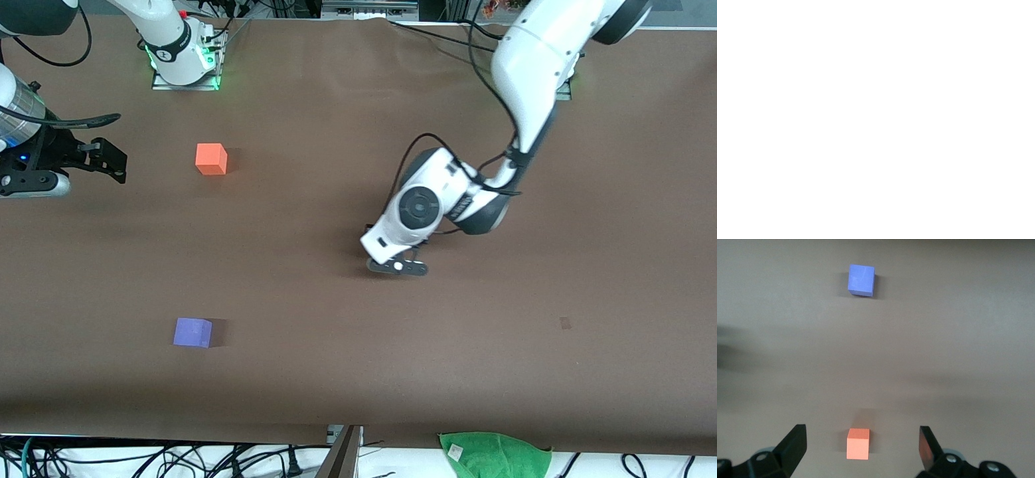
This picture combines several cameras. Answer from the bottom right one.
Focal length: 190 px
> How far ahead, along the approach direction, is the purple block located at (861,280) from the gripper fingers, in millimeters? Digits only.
326
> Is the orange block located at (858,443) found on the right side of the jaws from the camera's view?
no
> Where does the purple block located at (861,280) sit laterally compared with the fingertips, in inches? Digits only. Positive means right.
-0.9
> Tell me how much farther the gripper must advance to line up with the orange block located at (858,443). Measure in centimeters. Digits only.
34.7
